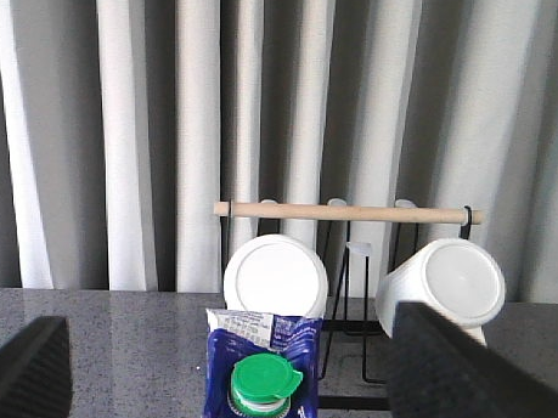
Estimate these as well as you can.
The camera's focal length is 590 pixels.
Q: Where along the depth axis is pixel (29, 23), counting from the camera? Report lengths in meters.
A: 0.588
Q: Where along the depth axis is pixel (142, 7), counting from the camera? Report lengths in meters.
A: 0.590
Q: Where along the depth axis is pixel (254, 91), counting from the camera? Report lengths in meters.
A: 0.613
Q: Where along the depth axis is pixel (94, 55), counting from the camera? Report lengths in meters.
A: 0.640
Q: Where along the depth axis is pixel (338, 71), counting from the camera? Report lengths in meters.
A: 0.646
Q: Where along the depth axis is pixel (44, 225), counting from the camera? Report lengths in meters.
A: 0.673
